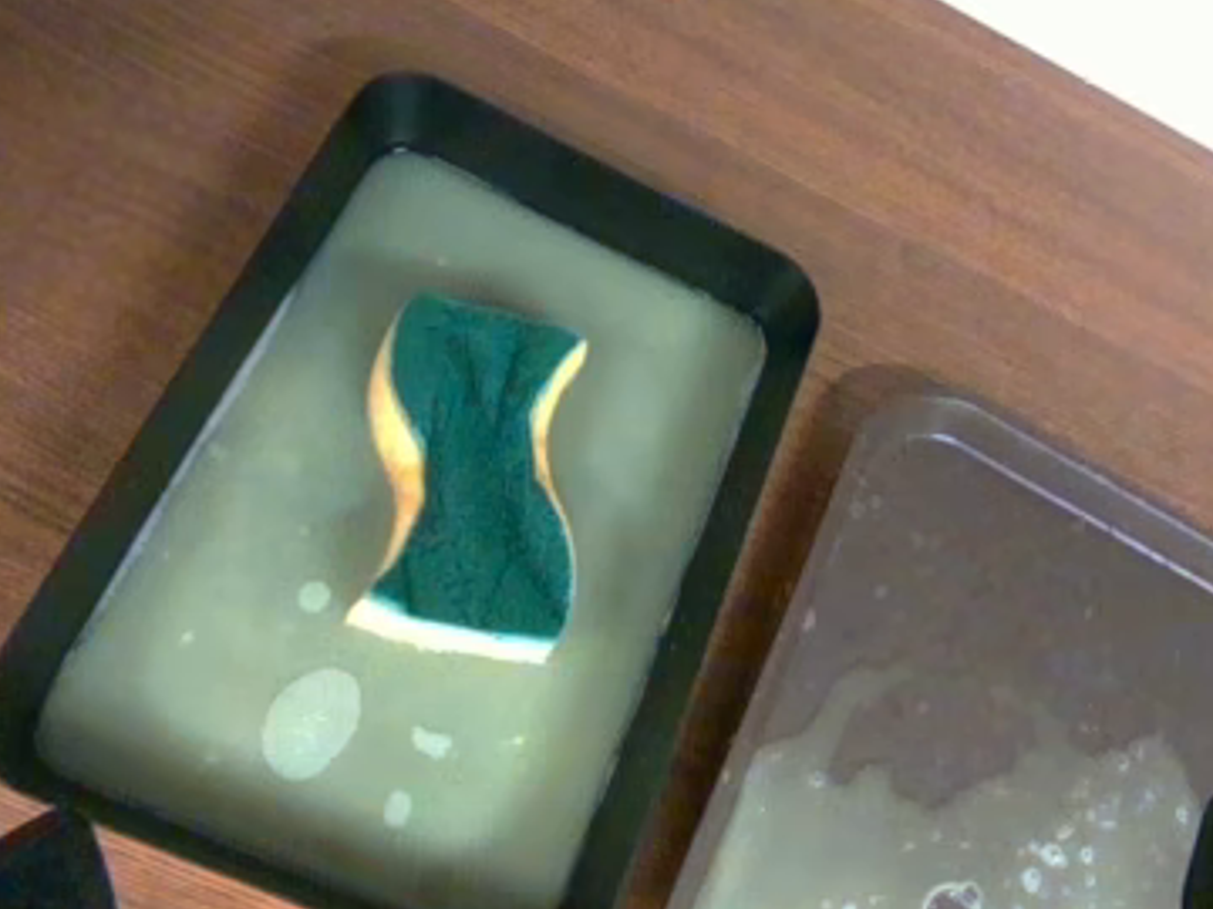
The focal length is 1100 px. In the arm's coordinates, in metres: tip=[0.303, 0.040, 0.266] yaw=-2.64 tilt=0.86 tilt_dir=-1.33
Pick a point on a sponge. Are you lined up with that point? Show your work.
Sponge: at (476, 368)
Spot straight below the gripper: (401, 885)
Gap right in the picture ~ 0.008 m
Gap up in the picture ~ 0.163 m
Picture right, in the arm's axes = (cos(yaw), sin(yaw)) = (cos(-2.64), sin(-2.64)) = (-0.877, -0.481)
Picture up, in the arm's axes = (-sin(yaw), cos(yaw)) = (0.481, -0.877)
Move = gap right * picture right + gap up * picture up = 0.008 * (-0.877, -0.481) + 0.163 * (0.481, -0.877) = (0.071, -0.147) m
Target = tip + move = (0.303, 0.040) + (0.071, -0.147) = (0.374, -0.107) m
Length of the move = sqrt(0.071**2 + (-0.147)**2) = 0.163 m
Lined up (within 0.02 m)? 0.163 >= 0.02, so no
